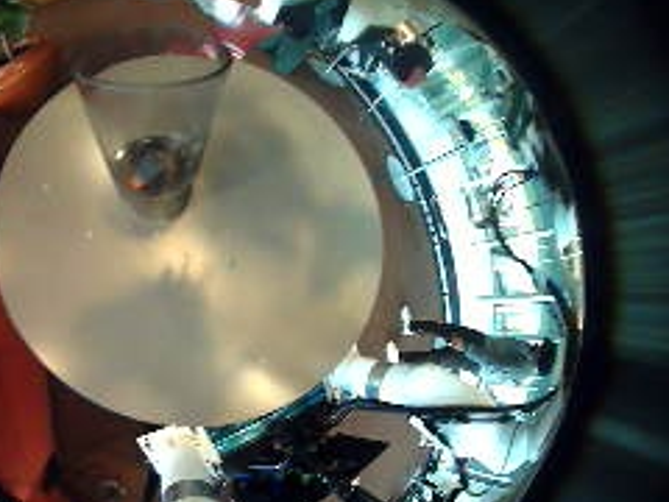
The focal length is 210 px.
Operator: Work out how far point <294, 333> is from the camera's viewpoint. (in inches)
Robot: approximately 15.0 inches
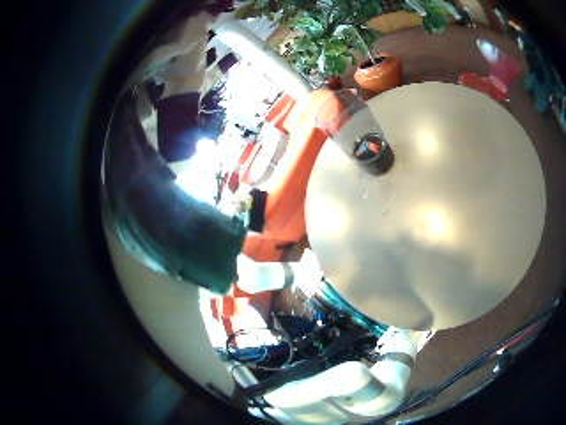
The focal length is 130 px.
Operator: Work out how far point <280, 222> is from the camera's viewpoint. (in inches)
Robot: approximately 43.9 inches
